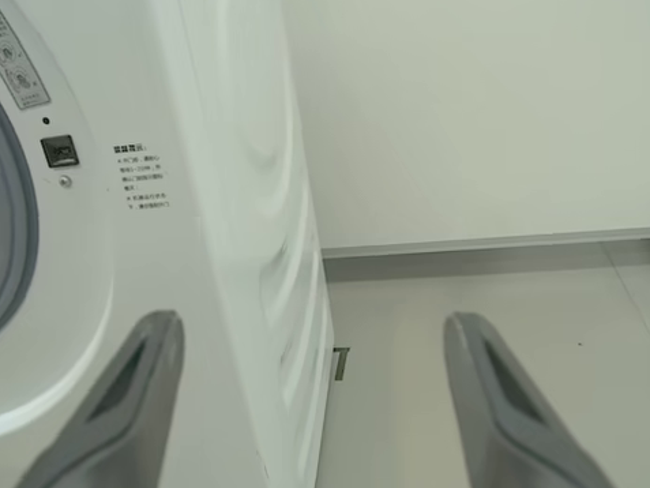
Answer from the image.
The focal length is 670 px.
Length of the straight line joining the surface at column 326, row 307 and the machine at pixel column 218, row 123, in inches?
20.9 in
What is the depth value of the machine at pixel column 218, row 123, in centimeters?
49.3 cm
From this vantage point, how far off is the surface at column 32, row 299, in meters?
0.501 m
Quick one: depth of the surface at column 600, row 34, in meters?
0.958 m
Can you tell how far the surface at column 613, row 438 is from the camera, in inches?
30.8 in
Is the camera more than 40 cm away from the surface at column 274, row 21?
yes
